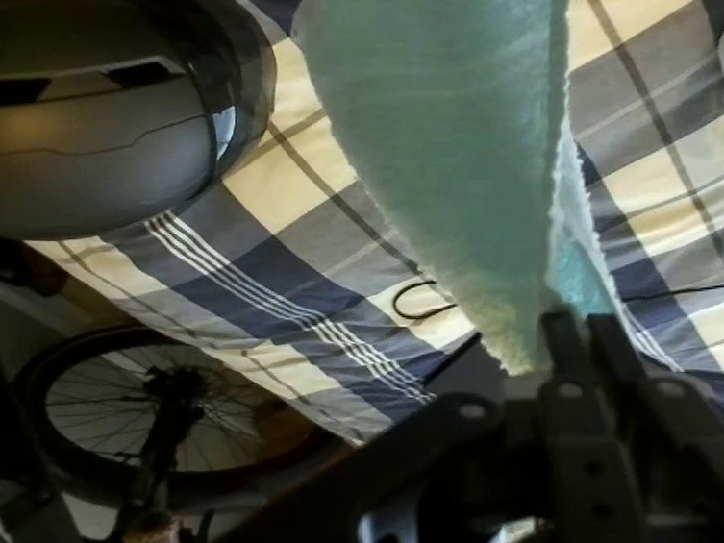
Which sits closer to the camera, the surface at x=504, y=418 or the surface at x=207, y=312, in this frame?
the surface at x=504, y=418
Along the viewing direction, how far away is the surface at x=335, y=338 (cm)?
92.2 cm
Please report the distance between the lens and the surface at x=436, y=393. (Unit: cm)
103.3 cm
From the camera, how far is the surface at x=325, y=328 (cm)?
90.6 cm
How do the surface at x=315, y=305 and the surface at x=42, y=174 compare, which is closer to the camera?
the surface at x=42, y=174
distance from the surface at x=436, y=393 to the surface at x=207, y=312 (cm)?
35.6 cm
